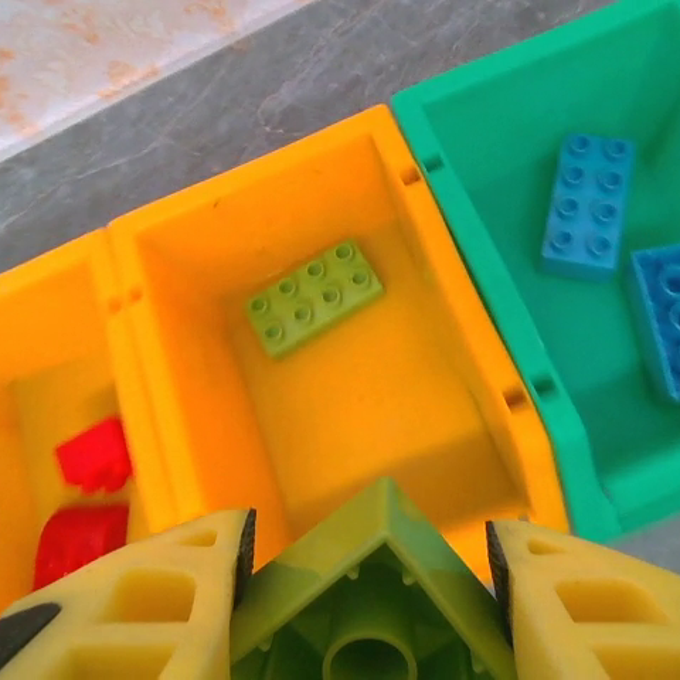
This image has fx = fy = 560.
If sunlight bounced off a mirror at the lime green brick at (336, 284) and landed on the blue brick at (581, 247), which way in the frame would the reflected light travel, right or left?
right
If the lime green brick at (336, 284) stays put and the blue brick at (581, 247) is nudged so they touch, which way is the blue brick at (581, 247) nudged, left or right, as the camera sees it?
left
